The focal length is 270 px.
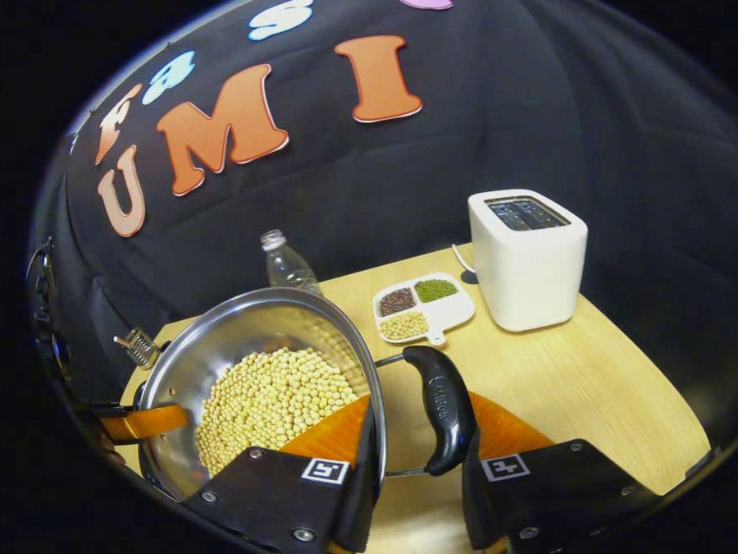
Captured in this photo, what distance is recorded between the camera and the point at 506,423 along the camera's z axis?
0.273 feet

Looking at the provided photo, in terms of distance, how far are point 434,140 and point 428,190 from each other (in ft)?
0.459

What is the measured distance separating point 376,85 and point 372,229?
405 millimetres

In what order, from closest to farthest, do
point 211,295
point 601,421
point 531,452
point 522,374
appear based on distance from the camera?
point 531,452 < point 601,421 < point 522,374 < point 211,295

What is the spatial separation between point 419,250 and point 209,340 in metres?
0.562

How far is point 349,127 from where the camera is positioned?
500 mm

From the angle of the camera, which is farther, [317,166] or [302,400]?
[317,166]

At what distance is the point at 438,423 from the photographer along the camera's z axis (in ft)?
0.305

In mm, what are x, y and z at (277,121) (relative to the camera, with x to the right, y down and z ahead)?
(-226, -393, 473)

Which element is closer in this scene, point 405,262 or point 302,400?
point 302,400

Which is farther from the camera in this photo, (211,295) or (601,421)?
(211,295)

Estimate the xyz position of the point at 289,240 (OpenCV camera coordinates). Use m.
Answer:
(-0.199, -0.102, 0.628)

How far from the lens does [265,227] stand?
0.605 m

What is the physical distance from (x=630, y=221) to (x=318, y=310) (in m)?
0.740

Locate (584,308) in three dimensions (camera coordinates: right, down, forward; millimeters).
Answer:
(311, 53, 286)

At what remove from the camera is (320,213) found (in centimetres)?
60.2

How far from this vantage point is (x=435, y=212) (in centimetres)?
61.8

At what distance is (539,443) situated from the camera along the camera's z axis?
0.204ft

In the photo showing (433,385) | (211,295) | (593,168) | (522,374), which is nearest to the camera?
(433,385)

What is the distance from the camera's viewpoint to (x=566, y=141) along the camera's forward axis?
48.2 cm

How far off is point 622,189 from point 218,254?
1081mm

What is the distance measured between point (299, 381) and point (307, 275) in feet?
0.591

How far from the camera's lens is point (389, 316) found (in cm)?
40.6
